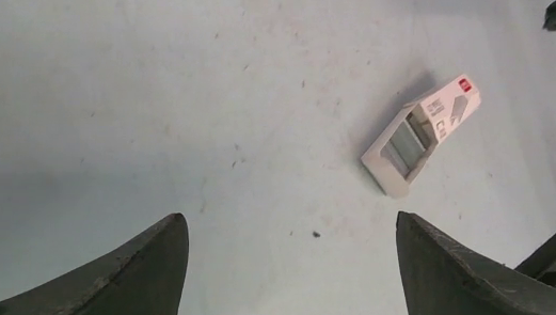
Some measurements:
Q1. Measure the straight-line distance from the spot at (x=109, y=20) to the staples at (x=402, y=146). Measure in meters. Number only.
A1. 0.171

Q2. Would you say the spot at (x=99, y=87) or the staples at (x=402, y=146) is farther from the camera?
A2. staples at (x=402, y=146)

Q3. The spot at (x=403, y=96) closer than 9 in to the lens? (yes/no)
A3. No.

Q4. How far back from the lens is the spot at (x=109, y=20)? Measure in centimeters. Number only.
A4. 18.8

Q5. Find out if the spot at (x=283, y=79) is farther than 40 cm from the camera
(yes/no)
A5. No.

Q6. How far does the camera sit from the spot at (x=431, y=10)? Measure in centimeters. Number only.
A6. 34.4

